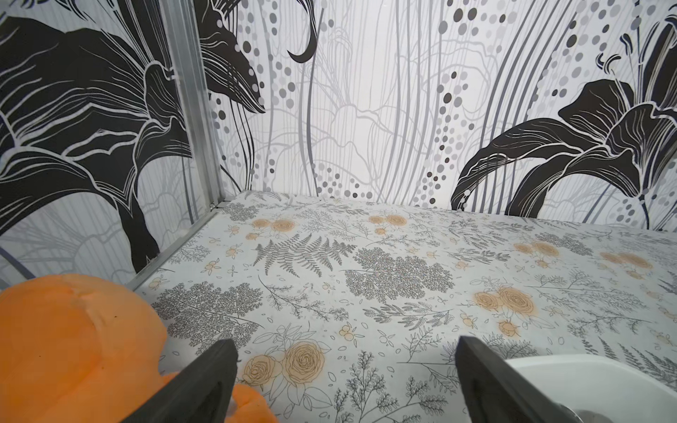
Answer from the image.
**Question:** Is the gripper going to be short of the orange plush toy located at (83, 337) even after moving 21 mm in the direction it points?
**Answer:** yes

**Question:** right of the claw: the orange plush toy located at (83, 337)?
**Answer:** no

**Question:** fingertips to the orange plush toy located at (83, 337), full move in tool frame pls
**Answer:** 167 mm to the left / 48 mm down / 41 mm forward

